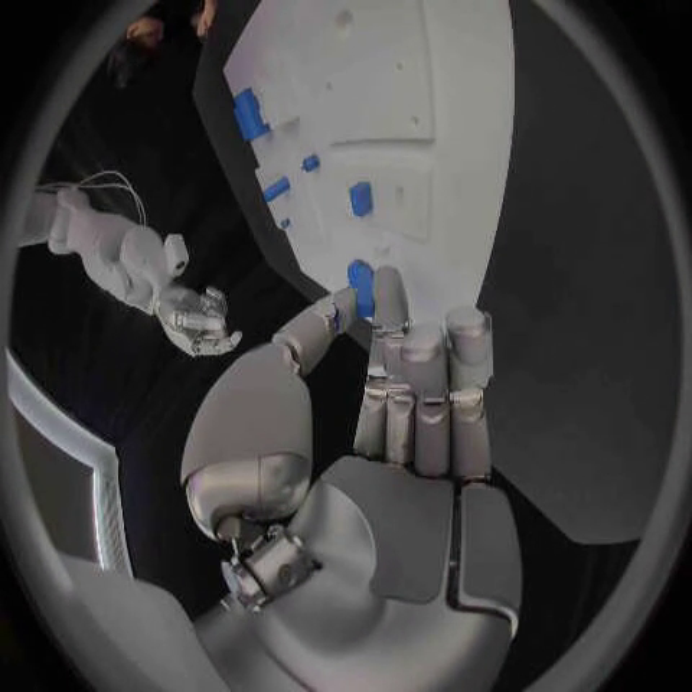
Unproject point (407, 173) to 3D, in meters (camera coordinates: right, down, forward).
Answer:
(0.044, -0.105, 0.123)

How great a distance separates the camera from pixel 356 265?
0.247 meters

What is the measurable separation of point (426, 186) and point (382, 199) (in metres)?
0.045

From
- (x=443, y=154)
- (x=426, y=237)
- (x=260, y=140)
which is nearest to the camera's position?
(x=443, y=154)

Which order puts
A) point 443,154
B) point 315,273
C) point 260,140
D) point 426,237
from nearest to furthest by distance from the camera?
point 443,154 < point 426,237 < point 260,140 < point 315,273

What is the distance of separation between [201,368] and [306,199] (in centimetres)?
133.7

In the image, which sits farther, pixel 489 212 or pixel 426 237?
pixel 426 237

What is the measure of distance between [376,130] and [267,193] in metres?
0.177

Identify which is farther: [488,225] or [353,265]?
[353,265]

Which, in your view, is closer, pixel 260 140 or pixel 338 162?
pixel 338 162

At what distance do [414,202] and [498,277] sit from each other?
8.4cm

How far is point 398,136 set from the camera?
0.107 meters

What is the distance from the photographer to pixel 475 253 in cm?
13.0

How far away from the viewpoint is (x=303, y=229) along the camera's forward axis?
0.303 m

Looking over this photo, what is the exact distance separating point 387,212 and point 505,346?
0.508 ft

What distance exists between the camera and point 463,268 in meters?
0.147

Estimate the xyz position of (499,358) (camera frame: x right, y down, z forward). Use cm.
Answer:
(15.9, 1.0, 17.3)

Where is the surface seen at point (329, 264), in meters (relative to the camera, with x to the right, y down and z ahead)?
(-0.035, -0.115, 0.332)

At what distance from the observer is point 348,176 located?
167 mm

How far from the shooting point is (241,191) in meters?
0.485

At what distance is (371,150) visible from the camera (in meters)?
0.137

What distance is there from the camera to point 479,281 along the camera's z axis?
142 mm

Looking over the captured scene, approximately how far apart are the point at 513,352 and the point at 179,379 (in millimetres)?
1684
